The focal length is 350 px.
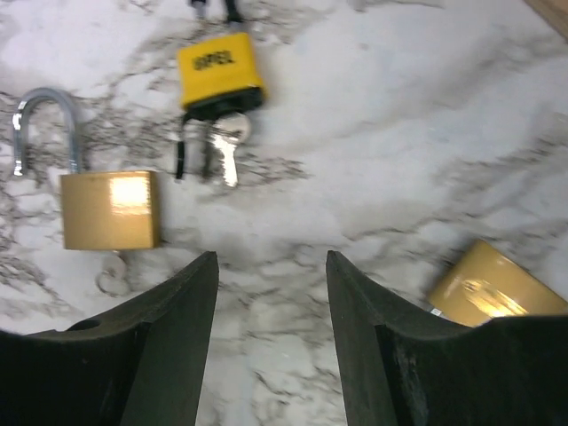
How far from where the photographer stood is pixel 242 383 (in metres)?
0.23

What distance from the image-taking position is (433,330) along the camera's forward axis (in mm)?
68

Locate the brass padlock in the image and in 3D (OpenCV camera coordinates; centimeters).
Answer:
(109, 210), at (-11.3, -0.3, 22.1)

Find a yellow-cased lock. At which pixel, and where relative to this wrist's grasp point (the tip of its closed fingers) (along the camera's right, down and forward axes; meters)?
[219,67], offset (-0.031, -0.101, 0.042)

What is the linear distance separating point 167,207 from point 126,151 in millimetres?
48

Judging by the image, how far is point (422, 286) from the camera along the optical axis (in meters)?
0.21

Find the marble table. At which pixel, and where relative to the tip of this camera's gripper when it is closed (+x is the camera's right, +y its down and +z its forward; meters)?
(399, 106), offset (0.072, -0.082, 0.053)

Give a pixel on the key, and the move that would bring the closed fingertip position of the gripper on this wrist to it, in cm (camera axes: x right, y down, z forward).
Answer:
(112, 278), offset (-11.5, 2.5, 9.3)

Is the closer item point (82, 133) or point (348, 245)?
point (348, 245)

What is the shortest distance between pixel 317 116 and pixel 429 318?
0.511 ft

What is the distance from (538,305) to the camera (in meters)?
0.18

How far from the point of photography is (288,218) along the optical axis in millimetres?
218

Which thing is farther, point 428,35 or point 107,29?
point 107,29

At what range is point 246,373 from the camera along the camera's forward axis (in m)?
0.23

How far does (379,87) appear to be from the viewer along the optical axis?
20.3 cm

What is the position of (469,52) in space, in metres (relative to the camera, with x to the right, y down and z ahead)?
(0.103, -0.091, 0.193)

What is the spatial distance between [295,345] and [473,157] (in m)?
0.16

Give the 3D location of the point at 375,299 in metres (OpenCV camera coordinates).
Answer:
(0.024, 0.022, 0.092)

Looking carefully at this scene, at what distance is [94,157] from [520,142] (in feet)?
0.88

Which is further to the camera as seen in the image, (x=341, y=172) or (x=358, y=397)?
(x=341, y=172)

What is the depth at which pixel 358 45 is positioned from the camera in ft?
0.67
